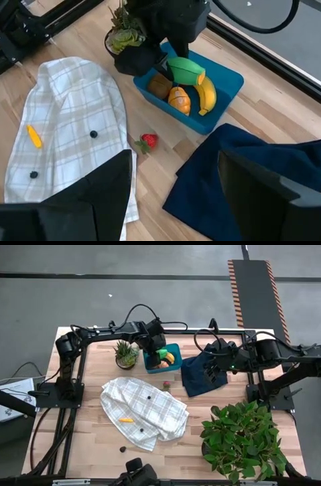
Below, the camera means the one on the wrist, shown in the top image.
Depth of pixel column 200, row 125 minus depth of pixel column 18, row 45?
-182 mm

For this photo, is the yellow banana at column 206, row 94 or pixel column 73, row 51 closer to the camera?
the yellow banana at column 206, row 94

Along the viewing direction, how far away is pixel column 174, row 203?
388 mm

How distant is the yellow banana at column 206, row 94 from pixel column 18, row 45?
511 mm

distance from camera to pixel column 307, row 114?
426 mm

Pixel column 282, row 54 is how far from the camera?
1470 mm

